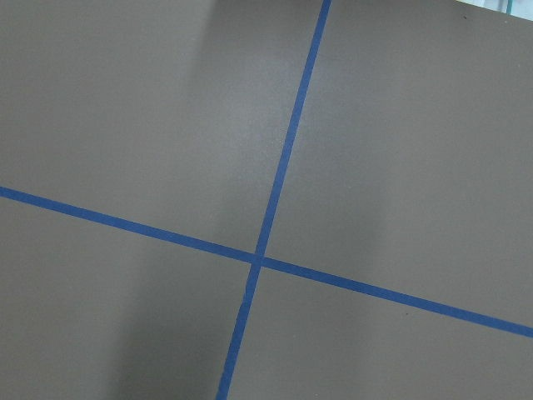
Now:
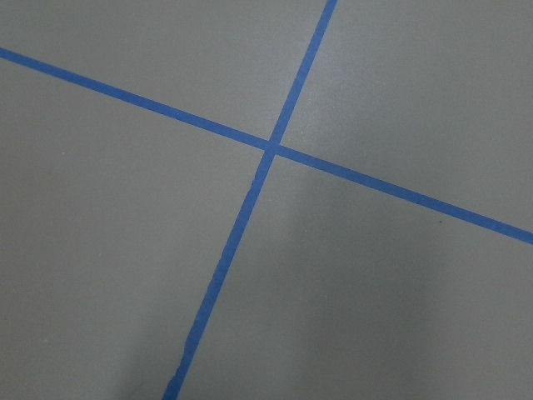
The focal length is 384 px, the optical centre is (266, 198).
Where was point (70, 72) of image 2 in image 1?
[64, 204]
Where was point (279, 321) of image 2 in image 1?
out of view
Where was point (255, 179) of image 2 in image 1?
[245, 292]
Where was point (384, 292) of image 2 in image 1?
[364, 384]
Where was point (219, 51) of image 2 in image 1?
[201, 169]
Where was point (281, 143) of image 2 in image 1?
[265, 255]
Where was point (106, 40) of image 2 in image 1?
[94, 168]
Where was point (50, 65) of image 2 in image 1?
[44, 198]
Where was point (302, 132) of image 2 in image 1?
[283, 242]
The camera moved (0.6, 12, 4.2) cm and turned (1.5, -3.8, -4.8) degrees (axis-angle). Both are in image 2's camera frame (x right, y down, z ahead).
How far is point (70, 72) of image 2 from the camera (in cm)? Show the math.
In image 1: (64, 204)
Lens distortion: small
Corrected for the turn = (64, 204) rotated by (-1.5, 3.8, 4.8) degrees = (95, 198)
Disparity in y = 198 - 72 = 126 px
Pixels from centre = 198 - 198 = 0 px
Depth = (focal length * move down - pixels from centre * move ahead) / disparity = (384 * 12 - 0 * 4.2) / 126 = (4608 - 0) / 126 = 4608 / 126 = 36.6 cm
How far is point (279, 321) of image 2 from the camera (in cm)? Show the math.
In image 1: out of view, so can't triangulate
Estimated depth ~ 30.4 cm
